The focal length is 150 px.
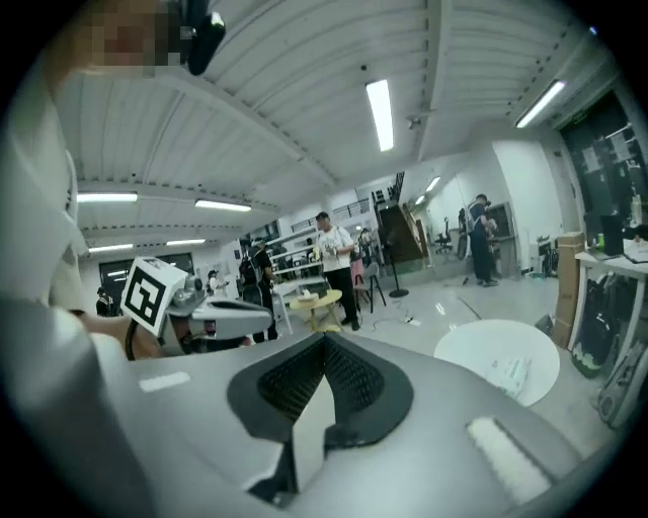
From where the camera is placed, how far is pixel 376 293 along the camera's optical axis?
10.803 ft

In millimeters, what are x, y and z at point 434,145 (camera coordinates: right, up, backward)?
(2222, 2290, -2304)

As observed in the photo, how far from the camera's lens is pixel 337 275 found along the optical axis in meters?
2.08

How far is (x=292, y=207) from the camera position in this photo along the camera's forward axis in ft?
13.68

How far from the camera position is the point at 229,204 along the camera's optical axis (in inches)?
100.59

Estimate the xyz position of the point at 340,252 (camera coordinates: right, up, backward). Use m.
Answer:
(0.192, 0.059, -2.007)

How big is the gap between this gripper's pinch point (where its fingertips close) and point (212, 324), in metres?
0.14

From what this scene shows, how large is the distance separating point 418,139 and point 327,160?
1731 mm

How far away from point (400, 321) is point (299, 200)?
3.71m

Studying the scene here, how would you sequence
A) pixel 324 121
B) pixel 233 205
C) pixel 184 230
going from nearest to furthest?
pixel 324 121, pixel 233 205, pixel 184 230

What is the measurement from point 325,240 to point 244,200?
2562 mm

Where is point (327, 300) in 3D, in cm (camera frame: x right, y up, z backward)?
(1.3, -43.1, -145.1)

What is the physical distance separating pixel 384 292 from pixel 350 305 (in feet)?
4.83

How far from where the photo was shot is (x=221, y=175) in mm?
2115

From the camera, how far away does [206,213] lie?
3.24m

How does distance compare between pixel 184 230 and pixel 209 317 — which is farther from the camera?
pixel 184 230

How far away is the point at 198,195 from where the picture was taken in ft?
7.42

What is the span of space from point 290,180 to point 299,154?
3.682 ft

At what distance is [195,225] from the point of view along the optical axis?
11.866 ft

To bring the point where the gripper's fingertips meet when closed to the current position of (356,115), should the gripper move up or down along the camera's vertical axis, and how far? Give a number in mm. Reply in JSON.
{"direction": "up", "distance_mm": 1946}

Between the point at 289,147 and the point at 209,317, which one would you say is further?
the point at 289,147

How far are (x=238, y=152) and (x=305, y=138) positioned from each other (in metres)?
0.99

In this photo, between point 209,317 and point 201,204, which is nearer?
point 209,317

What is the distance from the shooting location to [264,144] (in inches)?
70.45

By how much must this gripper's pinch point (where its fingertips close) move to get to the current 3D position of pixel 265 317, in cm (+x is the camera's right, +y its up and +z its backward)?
(-7.6, -3.0, -8.6)

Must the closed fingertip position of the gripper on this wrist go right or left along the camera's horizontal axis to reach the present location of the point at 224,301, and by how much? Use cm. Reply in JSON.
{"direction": "left", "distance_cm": 14.9}

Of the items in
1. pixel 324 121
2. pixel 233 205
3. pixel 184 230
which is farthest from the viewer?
pixel 184 230
